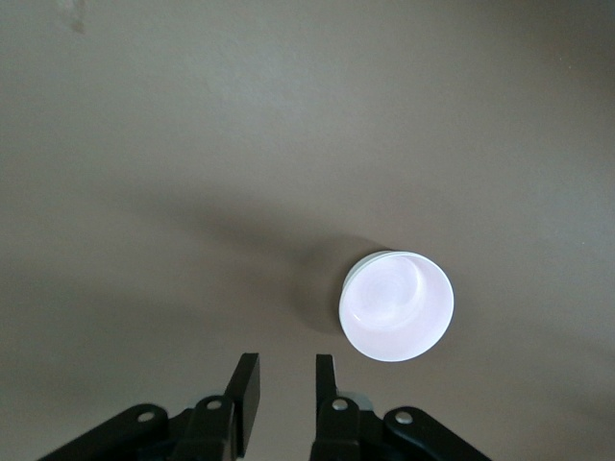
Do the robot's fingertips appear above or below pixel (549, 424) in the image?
above
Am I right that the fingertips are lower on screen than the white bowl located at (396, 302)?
yes
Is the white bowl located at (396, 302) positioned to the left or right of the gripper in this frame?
right
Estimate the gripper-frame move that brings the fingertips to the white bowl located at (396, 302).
right: 10.7 centimetres, down: 3.6 centimetres, forward: 25.3 centimetres
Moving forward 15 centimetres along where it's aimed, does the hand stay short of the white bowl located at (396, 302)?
yes
